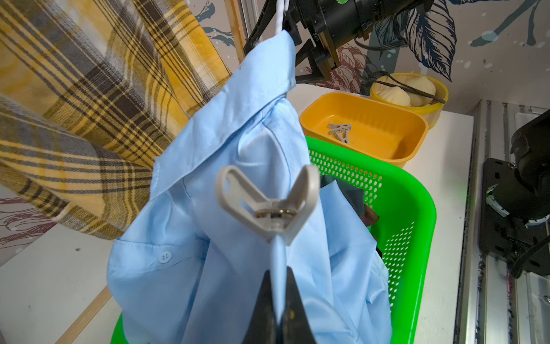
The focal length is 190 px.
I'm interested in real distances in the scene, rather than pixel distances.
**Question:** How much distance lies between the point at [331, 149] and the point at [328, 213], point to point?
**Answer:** About 14.4 cm, straight-line.

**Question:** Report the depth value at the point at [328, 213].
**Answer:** Roughly 21.8 cm.

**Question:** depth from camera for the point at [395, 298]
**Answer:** It's roughly 19.9 cm from the lens.

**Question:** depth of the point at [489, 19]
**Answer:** About 41.6 cm.

